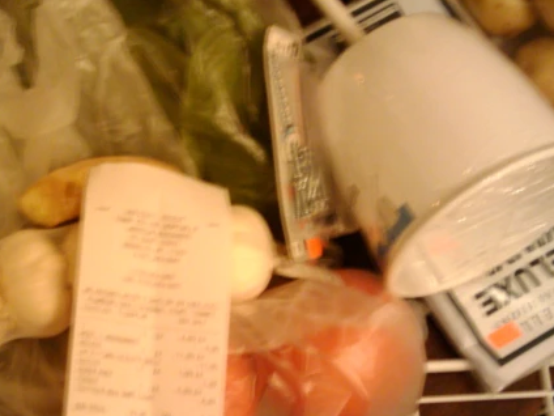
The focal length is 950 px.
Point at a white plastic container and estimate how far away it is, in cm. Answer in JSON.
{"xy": [444, 152], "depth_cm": 41.2}
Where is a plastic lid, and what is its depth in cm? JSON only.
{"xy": [490, 219], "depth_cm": 44.7}
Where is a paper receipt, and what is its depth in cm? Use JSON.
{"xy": [146, 351], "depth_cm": 40.1}
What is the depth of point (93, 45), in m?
0.476
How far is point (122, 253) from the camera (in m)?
0.406
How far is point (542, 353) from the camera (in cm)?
49.8
